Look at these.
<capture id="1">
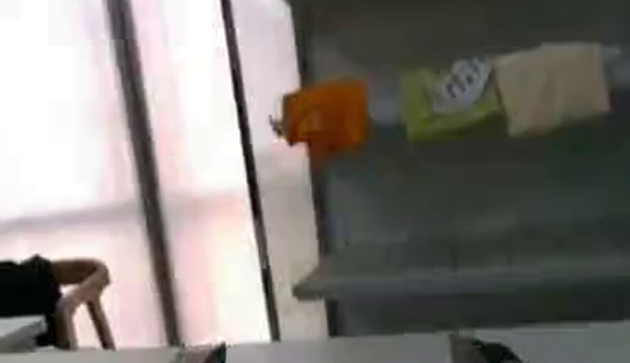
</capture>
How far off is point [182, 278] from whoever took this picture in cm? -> 204
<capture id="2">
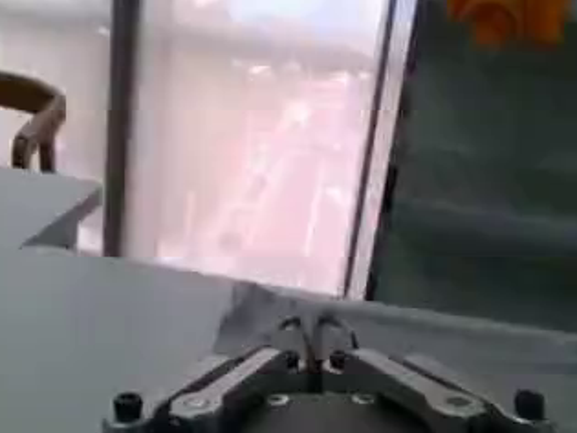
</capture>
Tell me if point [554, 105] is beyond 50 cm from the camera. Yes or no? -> yes
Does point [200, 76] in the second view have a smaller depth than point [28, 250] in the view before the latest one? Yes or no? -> yes
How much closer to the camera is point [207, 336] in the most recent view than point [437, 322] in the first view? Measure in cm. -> 109
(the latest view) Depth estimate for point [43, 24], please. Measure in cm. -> 164
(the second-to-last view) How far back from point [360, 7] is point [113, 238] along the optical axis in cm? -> 56
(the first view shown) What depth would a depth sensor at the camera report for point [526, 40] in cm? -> 146
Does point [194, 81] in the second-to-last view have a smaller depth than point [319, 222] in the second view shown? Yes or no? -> no
